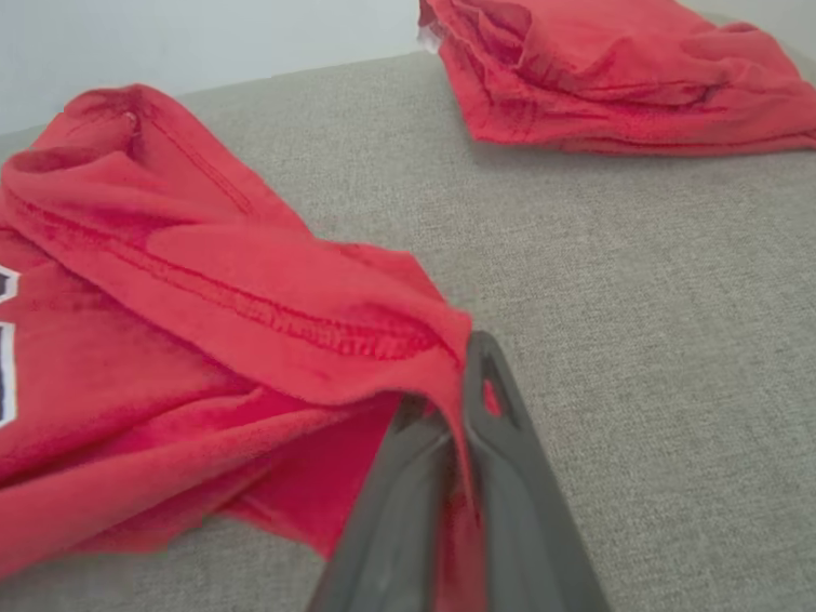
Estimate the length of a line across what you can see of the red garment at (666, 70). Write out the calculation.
Actual size ≈ 16.2 cm
Opposite edges: (440, 55), (803, 80)
Size in the image = √((803 − 440)² + (80 − 55)²) = 364 px
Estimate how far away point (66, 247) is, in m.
0.17
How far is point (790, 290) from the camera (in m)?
0.18
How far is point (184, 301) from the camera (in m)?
0.15
